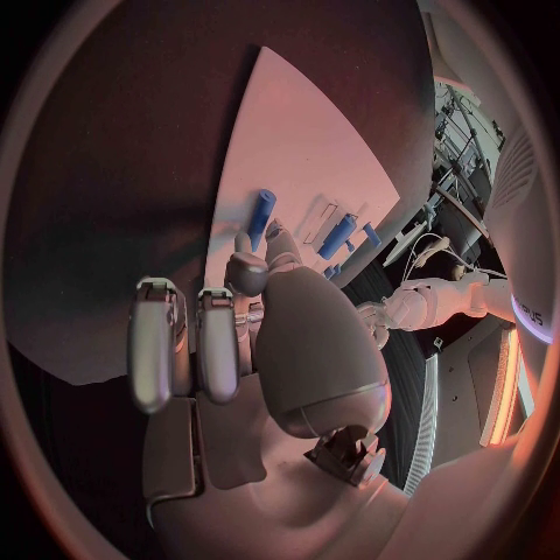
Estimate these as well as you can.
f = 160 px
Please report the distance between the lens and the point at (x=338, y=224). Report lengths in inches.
7.2 in
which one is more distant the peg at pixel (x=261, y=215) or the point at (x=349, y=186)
the point at (x=349, y=186)
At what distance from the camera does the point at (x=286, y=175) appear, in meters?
0.116 m
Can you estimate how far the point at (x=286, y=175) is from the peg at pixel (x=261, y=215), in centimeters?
3.4 cm
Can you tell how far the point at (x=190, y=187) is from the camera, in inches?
3.5 in
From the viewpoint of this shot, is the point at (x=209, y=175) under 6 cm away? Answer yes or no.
no
